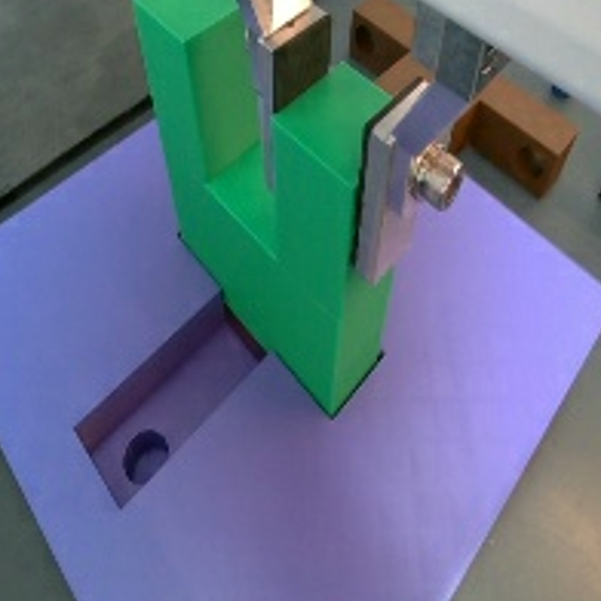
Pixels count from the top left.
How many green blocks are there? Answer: One
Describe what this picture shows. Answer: A gripper with metal fingers holds a green U-shaped block on a purple board that has an empty recess in it, with brown blocks in the background.
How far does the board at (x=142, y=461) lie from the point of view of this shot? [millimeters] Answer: 212 millimeters
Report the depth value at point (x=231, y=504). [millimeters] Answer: 173 millimeters
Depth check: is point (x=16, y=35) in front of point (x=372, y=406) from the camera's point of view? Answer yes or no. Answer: no
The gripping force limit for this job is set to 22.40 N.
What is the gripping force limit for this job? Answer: 22.40 N
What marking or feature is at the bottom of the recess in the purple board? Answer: There is a round hole at one end of the recess floor.
